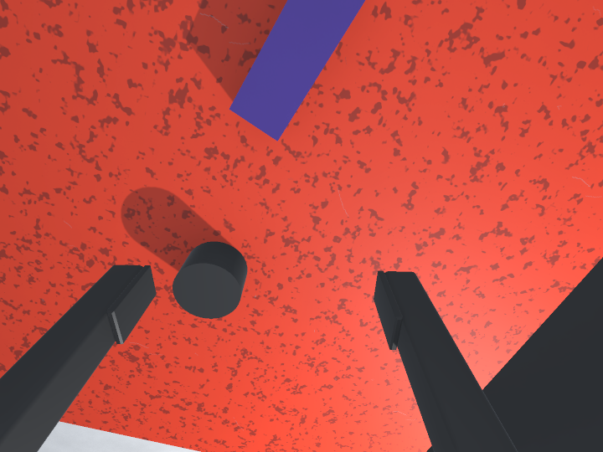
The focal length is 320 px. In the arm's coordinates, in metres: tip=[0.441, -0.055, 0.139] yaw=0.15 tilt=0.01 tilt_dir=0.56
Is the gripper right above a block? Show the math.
Block: at (292, 61)
Going straight down, the gripper lands at: (281, 179)
Offset right in the picture ~ 0.007 m
Offset up in the picture ~ 0.065 m
Picture right, in the arm's axes = (cos(yaw), sin(yaw)) = (cos(0.15), sin(0.15)) = (0.989, 0.149)
Picture up, in the arm's axes = (-sin(yaw), cos(yaw)) = (-0.149, 0.989)
Move = offset right * picture right + offset up * picture up = 0.007 * (0.989, 0.149) + 0.065 * (-0.149, 0.989) = (-0.003, 0.065) m
Target = tip + move = (0.441, -0.055) + (-0.003, 0.065) = (0.438, 0.010) m
Distance to move = sqrt((-0.003)**2 + 0.065**2) = 0.065 m
Lined up (within 0.02 m)? 0.065 >= 0.02, so no
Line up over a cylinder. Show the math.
Cylinder: at (211, 280)
Going straight down, the gripper lands at: (281, 179)
Offset right in the picture ~ -0.042 m
Offset up in the picture ~ -0.057 m
Picture right, in the arm's axes = (cos(yaw), sin(yaw)) = (cos(0.15), sin(0.15)) = (0.989, 0.149)
Picture up, in the arm's axes = (-sin(yaw), cos(yaw)) = (-0.149, 0.989)
Move = offset right * picture right + offset up * picture up = -0.042 * (0.989, 0.149) + (-0.057) * (-0.149, 0.989) = (-0.033, -0.063) m
Target = tip + move = (0.441, -0.055) + (-0.033, -0.063) = (0.408, -0.118) m
Distance to move = sqrt((-0.033)**2 + (-0.063)**2) = 0.071 m
Lined up already (within 0.02 m)? 0.071 >= 0.02, so no
